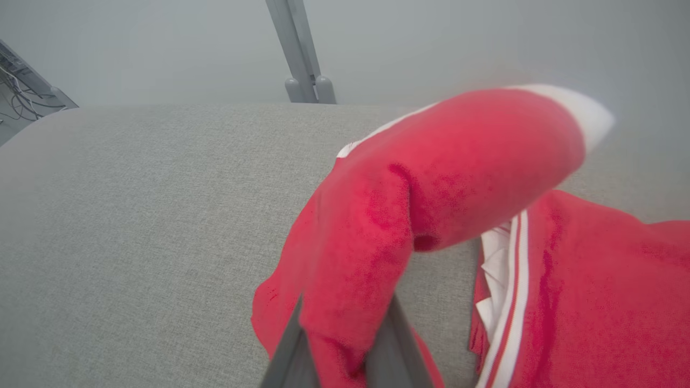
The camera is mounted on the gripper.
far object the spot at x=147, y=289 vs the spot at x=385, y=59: the spot at x=385, y=59
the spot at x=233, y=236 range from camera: 24 centimeters
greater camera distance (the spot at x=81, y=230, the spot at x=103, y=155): the spot at x=103, y=155
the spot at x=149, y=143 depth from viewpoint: 36 centimeters
